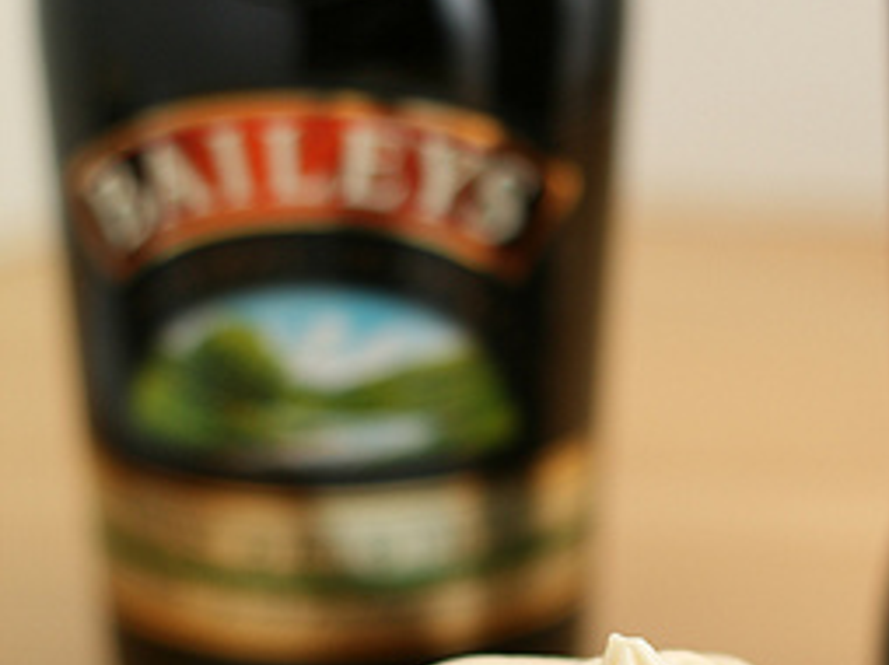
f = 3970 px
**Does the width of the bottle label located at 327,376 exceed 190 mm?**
no

